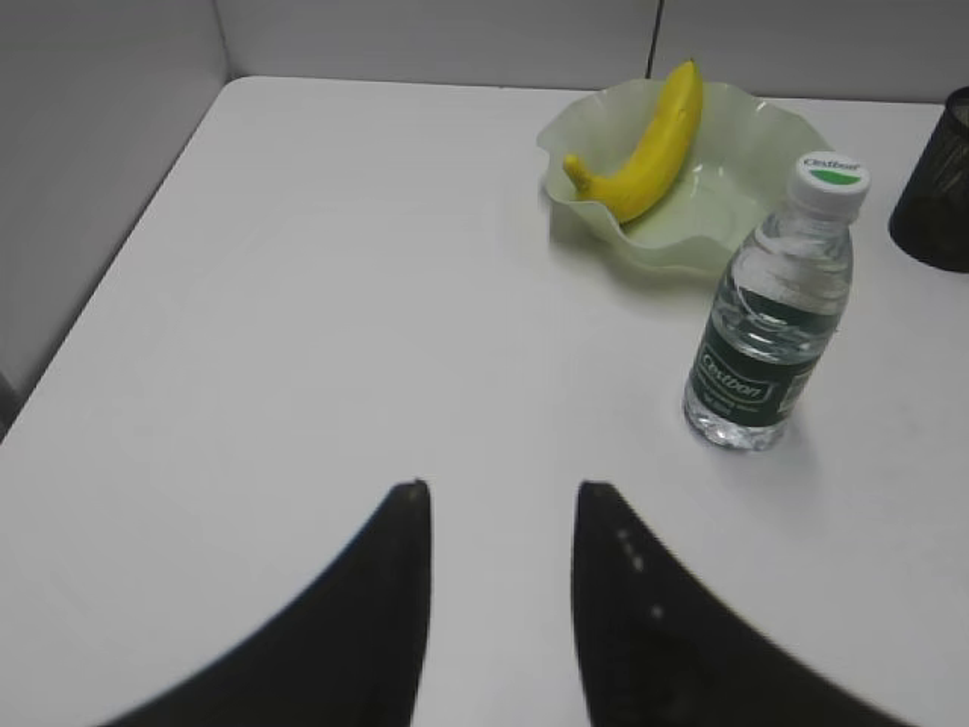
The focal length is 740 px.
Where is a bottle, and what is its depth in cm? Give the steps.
Position in the image: (785, 283)
Endpoints: (724, 275), (836, 325)
Size in pixels = √((836 − 724)² + (325 − 275)²) = 123 px
True size ≈ 5.6 cm
Distance from the camera = focal length × true size / size in pixels = 740 × 5.6 / 123 = 33.7 cm
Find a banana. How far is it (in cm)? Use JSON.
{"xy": [647, 174], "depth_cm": 54.5}
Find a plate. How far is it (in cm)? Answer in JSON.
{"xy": [748, 144], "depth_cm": 58.4}
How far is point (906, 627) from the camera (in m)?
0.36
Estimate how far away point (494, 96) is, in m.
0.69
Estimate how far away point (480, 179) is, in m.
0.60
